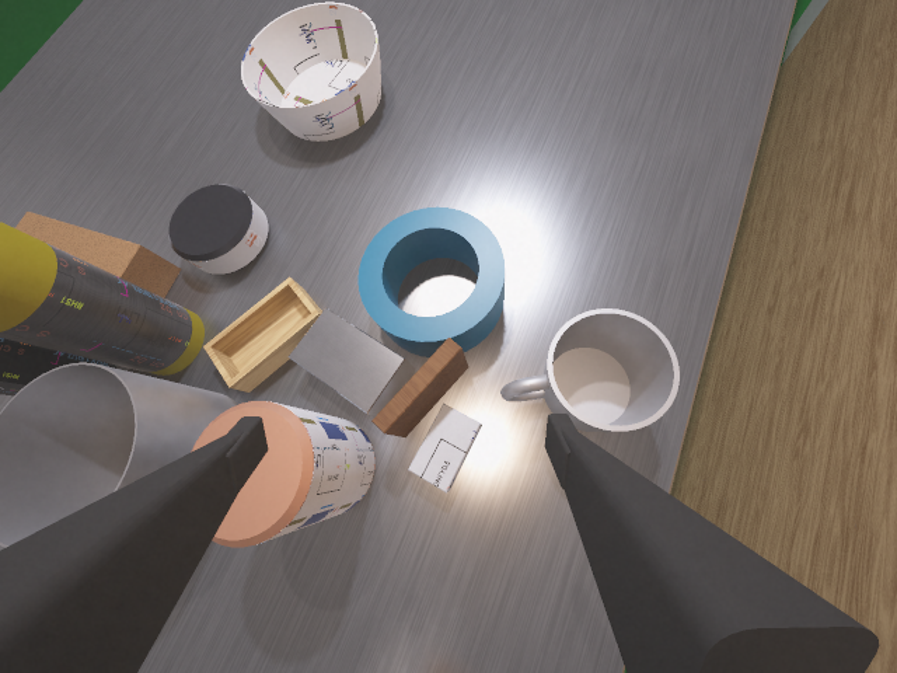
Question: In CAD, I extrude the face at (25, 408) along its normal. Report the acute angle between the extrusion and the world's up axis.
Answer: About 90°.

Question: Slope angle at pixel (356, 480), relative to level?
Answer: About 90°.

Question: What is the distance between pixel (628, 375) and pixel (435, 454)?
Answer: About 15.9 centimeters.

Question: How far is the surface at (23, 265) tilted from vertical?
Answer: About 0°.

